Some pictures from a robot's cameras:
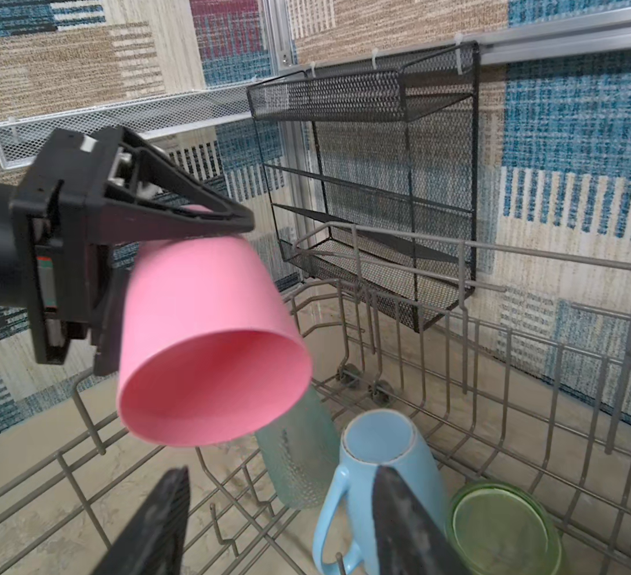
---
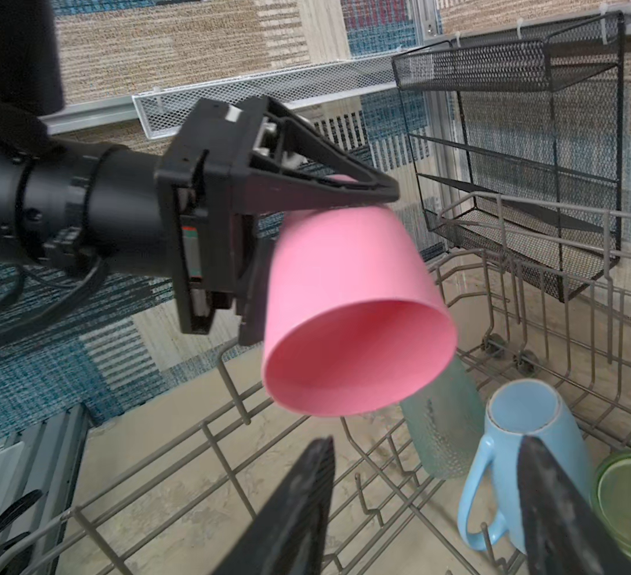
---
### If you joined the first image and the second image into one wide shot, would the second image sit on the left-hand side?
Yes.

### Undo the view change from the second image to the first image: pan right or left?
Left.

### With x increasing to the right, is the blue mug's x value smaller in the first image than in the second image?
Yes.

